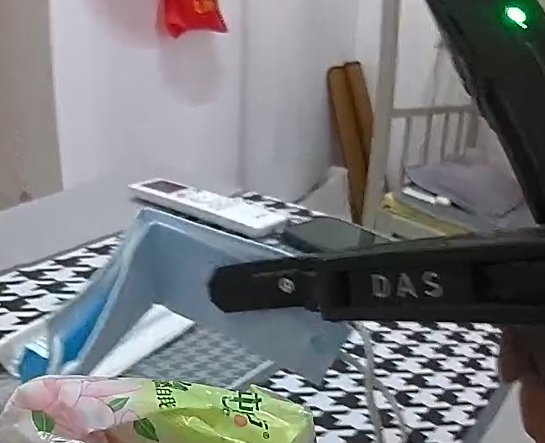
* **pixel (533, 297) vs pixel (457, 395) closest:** pixel (533, 297)
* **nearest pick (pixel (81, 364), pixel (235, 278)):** pixel (81, 364)
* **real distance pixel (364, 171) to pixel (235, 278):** 233.9cm
